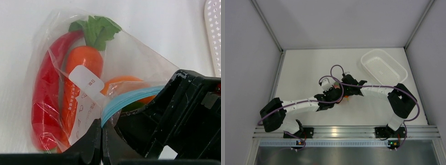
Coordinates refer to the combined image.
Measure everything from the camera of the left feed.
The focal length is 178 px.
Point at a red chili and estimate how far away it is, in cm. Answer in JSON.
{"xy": [46, 92], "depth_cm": 20.3}
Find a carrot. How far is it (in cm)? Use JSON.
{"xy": [87, 56], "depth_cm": 20.6}
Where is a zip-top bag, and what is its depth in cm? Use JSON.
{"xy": [89, 83], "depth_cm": 18.8}
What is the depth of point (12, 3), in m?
0.194
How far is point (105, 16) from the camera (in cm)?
24.9
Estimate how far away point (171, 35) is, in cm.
30.9
